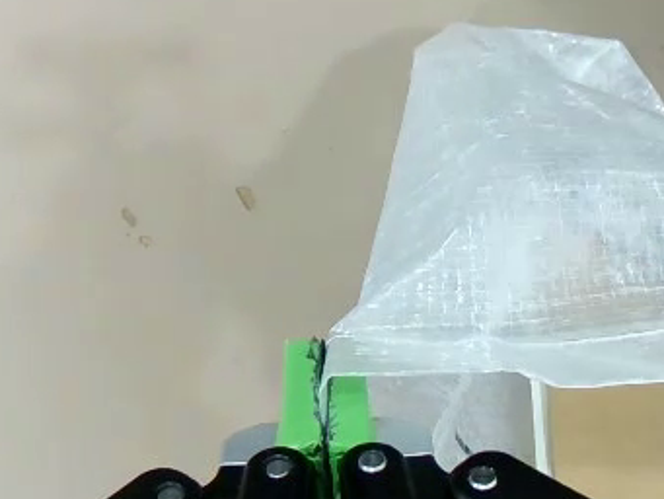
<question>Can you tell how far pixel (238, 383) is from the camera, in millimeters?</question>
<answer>358 millimeters.</answer>
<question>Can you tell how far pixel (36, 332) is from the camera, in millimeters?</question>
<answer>347 millimeters.</answer>
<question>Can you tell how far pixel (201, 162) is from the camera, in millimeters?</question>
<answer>332 millimeters.</answer>
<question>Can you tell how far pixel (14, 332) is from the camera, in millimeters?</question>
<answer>347 millimeters.</answer>
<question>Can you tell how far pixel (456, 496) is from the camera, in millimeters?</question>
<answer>102 millimeters.</answer>
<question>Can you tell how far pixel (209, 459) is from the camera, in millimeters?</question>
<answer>367 millimeters.</answer>
